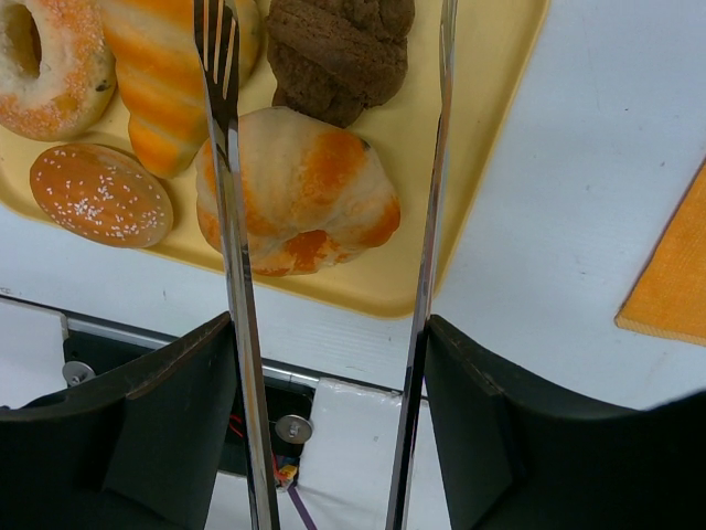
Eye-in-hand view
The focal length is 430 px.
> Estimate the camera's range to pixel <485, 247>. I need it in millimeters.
That's 268 millimeters.
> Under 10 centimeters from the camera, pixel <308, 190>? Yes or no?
no
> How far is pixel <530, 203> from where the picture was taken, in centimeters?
Somewhere near 25.4 centimeters.
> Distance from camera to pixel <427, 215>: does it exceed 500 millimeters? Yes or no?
no
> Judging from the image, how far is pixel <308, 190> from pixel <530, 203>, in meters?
My estimate is 0.137 meters.
